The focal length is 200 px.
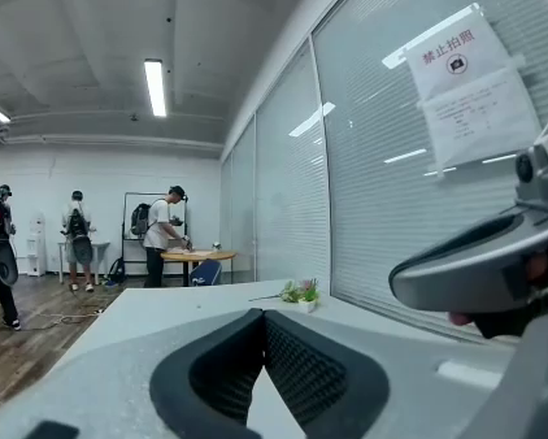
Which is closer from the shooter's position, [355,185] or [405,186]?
[405,186]

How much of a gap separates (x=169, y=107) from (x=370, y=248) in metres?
4.439

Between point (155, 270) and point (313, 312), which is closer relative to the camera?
point (313, 312)

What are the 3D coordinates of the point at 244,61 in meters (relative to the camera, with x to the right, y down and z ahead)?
(-0.435, -2.484, 2.537)

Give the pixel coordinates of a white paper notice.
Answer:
[469,75]

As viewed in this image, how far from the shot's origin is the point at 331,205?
96.3cm

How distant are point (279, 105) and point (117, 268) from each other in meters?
3.815

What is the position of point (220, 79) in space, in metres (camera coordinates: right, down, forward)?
(-0.912, -2.420, 2.861)

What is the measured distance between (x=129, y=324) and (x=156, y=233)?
188.3cm

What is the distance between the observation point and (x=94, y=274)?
8.997 ft

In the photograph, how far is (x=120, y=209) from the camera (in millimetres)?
3185

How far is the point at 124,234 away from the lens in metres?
3.075

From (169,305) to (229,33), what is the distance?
3.177m

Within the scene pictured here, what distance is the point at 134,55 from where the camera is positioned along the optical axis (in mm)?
2039

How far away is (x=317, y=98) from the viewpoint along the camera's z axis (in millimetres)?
1032

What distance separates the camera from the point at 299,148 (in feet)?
4.060

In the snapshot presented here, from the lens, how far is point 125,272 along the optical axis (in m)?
3.188

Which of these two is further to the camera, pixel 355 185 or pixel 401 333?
pixel 355 185
